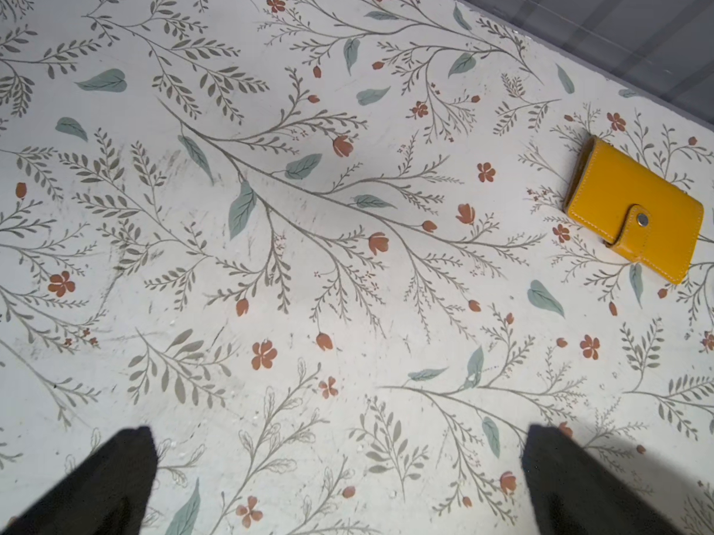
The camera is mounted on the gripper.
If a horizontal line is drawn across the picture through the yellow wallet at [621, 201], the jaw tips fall below it.
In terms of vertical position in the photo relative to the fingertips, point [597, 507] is further down.
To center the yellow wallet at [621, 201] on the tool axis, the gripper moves 23 cm to the right and 4 cm down.
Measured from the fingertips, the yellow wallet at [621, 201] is 32 cm away.
